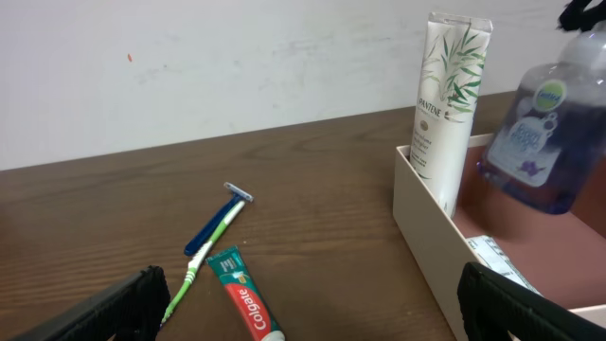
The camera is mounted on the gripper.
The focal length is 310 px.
Left of the end effector or right of it, where's the toothpaste tube @ (228,265)?
Answer: left
Determine if the end effector, advanced 4 in along its pointing direction, would still be short of the toothpaste tube @ (228,265).
Answer: Yes.
How far would my fingertips travel in a straight line to get to the green toothbrush @ (196,260), in inches? Leave out the unit.
Answer: 10.3
